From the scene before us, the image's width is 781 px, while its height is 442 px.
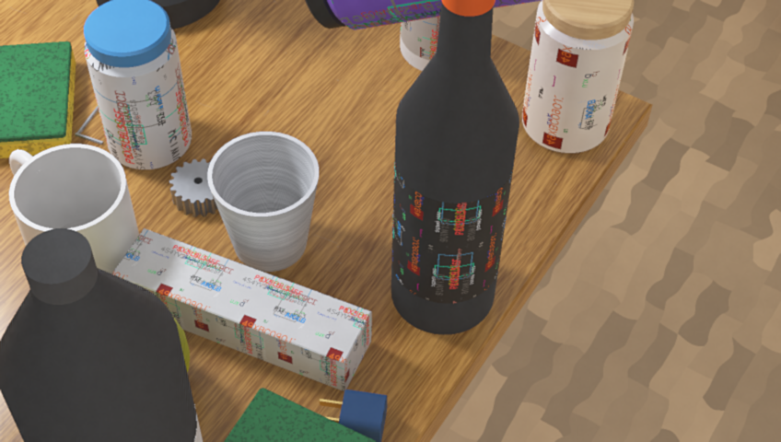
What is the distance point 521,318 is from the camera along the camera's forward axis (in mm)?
1998

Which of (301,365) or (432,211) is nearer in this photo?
(432,211)

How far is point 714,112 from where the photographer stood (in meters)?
2.285

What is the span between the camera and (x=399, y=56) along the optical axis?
1.053m

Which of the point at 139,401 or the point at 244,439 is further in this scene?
the point at 244,439

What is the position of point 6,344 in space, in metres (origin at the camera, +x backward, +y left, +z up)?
(-0.578, 0.180, -0.058)

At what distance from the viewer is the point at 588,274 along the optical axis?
6.736 ft

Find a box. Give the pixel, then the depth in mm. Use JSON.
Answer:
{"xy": [251, 309], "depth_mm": 845}

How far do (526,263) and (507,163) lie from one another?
7.10 inches

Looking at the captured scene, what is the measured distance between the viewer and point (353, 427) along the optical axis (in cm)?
80.9

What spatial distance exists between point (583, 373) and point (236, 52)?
3.465 ft

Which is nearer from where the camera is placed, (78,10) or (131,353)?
(131,353)

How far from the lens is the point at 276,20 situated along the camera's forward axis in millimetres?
1078

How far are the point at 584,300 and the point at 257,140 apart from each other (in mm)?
1219

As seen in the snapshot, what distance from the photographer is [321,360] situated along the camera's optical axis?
0.830 metres

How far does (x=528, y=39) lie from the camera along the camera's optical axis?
2.397 metres

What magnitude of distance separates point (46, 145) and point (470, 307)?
363 mm

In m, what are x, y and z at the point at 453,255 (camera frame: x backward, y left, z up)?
(-0.806, -0.041, -0.023)

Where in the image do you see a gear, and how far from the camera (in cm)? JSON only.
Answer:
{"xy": [192, 189], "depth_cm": 93.7}
